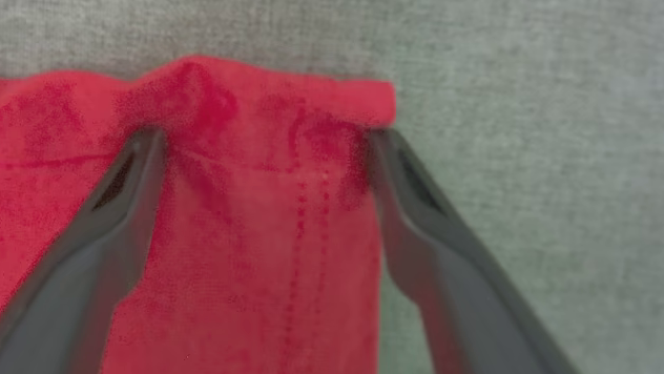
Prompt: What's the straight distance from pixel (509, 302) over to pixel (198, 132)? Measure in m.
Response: Approximately 0.059 m.

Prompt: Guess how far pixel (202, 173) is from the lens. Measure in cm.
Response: Approximately 10.0 cm.

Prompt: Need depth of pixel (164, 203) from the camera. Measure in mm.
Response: Approximately 101 mm.

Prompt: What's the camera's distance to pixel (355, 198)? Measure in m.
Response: Approximately 0.106 m.

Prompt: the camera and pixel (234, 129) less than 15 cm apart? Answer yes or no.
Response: Yes.

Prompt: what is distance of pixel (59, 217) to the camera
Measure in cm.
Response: Approximately 9.7 cm.

